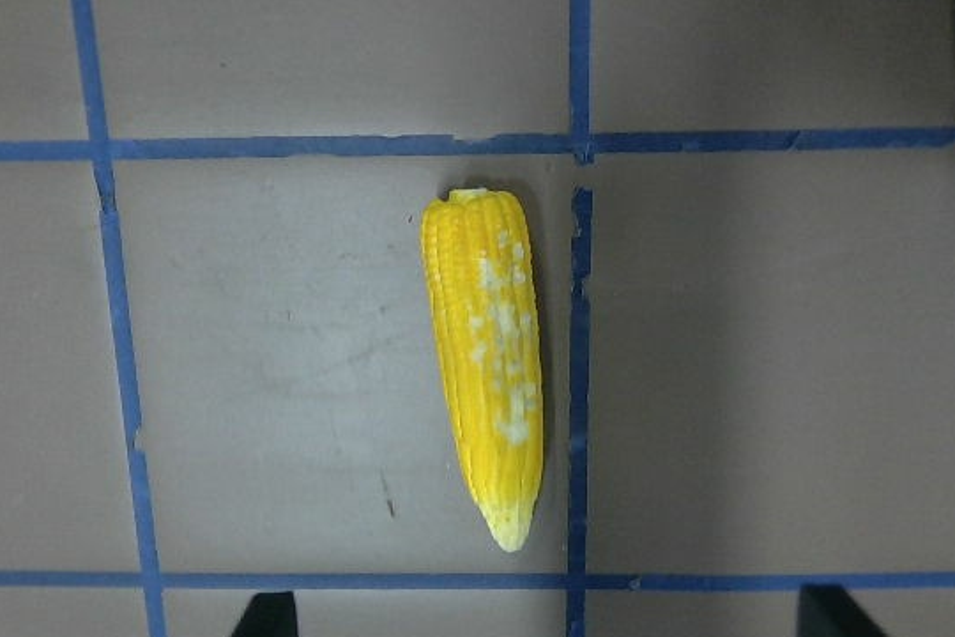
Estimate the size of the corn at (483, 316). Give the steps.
Actual size: about 18.6 cm
Edge pixels: (469, 190), (509, 550)
Size in the image = sqrt((509 - 469)^2 + (550 - 190)^2) = 362 px
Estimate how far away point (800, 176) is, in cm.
38.6
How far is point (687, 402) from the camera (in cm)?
41.9
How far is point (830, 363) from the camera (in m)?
0.41
